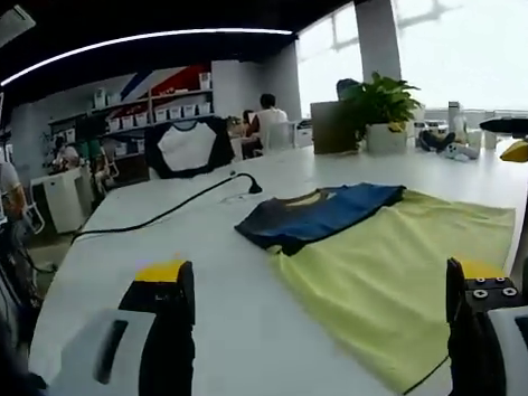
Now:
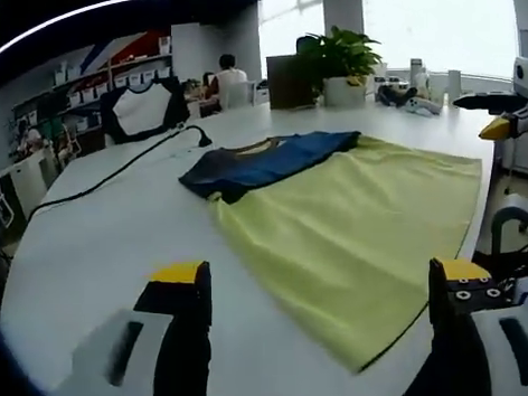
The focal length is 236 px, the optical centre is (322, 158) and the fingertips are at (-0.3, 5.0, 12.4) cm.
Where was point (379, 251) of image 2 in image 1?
[422, 299]
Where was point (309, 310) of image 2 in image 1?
[363, 349]
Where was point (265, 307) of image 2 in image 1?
[327, 346]
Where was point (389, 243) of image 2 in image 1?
[430, 292]
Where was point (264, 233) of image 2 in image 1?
[324, 285]
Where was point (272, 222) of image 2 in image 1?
[330, 275]
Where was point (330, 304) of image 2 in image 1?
[381, 344]
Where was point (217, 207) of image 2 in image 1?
[278, 259]
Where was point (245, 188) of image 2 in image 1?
[303, 242]
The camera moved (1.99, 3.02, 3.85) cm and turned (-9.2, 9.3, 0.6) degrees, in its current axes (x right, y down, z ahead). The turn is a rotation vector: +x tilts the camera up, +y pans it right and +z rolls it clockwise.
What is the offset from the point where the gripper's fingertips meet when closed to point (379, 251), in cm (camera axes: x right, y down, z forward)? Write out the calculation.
In image 1: (422, 299)
Lens distortion: too large to triangulate
Depth by eye ~ 19.0 cm
Right of the camera ~ 5.0 cm
Down from the camera ~ 8.1 cm
From the fingertips = (right, down, depth) - fingertips = (5.0, 8.1, 19.0) - (-0.3, 5.0, 12.4) = (5.3, 3.1, 6.6) cm
If I closed now, would that point be between the fingertips? no
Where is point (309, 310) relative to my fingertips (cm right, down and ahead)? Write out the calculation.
In image 1: (363, 349)
Lens distortion: too large to triangulate
Depth by eye ~ 13.9 cm
Right of the camera ~ -0.9 cm
Down from the camera ~ 10.6 cm
From the fingertips = (right, down, depth) - fingertips = (-0.9, 10.6, 13.9) - (-0.3, 5.0, 12.4) = (-0.6, 5.6, 1.5) cm
If I closed now, would that point be between the fingertips? no
